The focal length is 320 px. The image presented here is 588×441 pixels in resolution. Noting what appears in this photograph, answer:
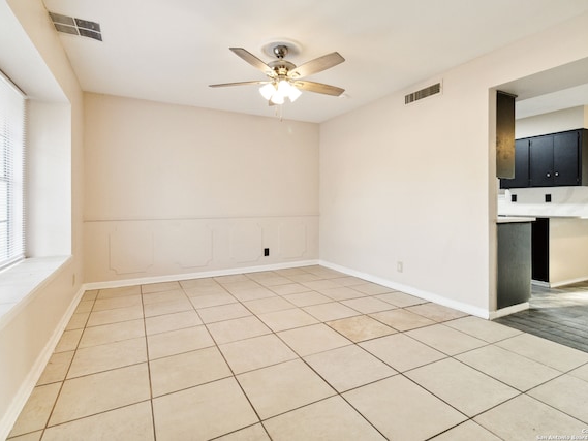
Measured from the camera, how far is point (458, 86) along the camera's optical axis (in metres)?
3.33

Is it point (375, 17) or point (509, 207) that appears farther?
point (509, 207)

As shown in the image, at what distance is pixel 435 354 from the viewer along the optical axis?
240cm

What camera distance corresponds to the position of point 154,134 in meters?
4.52

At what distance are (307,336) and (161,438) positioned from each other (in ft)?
4.62

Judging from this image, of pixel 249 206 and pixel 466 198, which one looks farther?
pixel 249 206

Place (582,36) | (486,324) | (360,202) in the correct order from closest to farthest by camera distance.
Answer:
(582,36) < (486,324) < (360,202)

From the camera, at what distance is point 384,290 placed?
4.13 meters

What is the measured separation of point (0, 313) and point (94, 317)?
67.0 inches

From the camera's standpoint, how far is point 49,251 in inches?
123

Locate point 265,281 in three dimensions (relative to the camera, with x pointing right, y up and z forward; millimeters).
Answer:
(-420, -886, 4630)

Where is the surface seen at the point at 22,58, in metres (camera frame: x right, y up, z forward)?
(-1.95, 1.16, 2.28)

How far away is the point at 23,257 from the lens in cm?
296

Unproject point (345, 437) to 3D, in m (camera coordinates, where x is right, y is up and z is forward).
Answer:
(0.25, -1.06, 1.55)

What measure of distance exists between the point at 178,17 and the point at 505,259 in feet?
12.3

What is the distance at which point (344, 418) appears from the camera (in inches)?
66.6

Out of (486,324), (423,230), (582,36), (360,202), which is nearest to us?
(582,36)

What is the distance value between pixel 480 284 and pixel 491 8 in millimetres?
2402

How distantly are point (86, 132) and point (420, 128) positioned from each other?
4.22m

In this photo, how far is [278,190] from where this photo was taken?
5.47 m

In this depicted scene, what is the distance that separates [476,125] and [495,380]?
2.33 meters

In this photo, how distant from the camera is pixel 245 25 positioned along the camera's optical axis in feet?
8.45

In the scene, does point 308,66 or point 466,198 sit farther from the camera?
point 466,198
